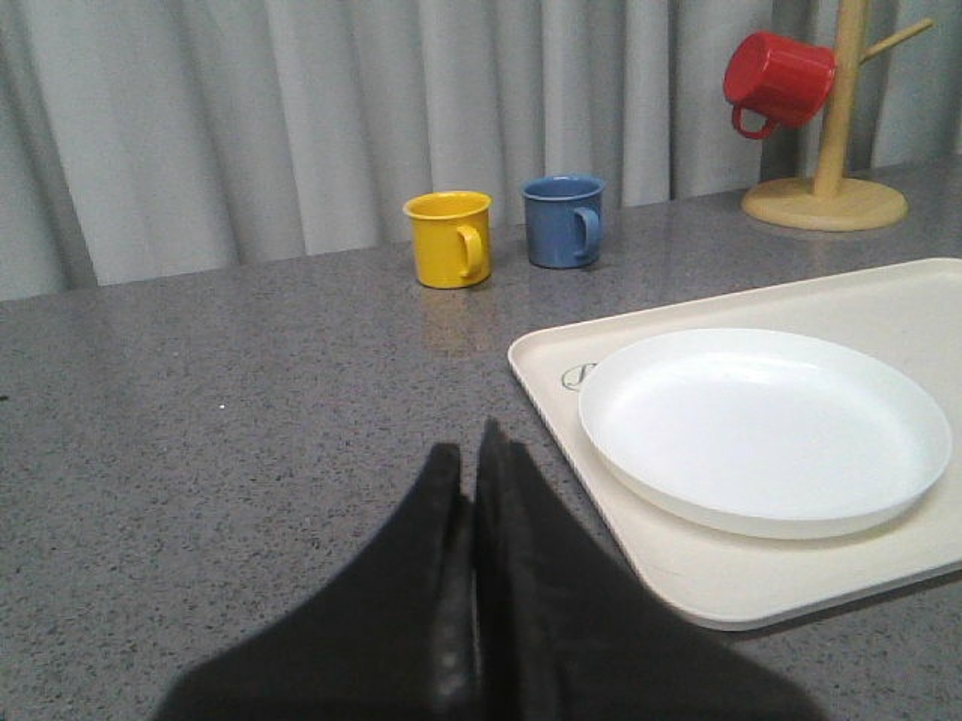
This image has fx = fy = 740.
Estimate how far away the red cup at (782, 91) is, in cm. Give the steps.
Physical size ≈ 9.0 cm
Edge pixels: (725, 76), (822, 102)
Size in pixels = √((822 − 725)² + (102 − 76)²) = 100 px
Distance = focal length × physical size / size in pixels = 740 × 9.0 / 100 = 66.6 cm
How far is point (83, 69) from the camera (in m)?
0.638
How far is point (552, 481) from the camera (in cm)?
38.9
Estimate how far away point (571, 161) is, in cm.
77.4
